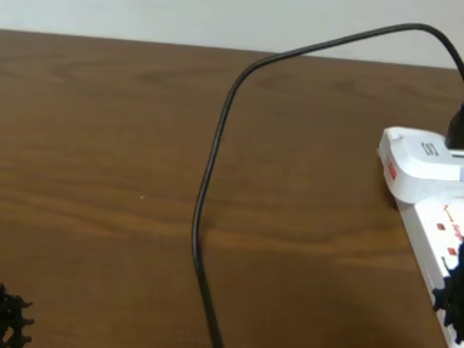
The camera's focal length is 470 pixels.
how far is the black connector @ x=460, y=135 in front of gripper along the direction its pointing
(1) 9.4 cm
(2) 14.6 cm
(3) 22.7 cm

(3) 22.7 cm

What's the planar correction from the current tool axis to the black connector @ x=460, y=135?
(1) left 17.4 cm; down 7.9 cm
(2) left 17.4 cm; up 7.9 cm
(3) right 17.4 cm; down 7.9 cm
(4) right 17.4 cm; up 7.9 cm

(3) right 17.4 cm; down 7.9 cm

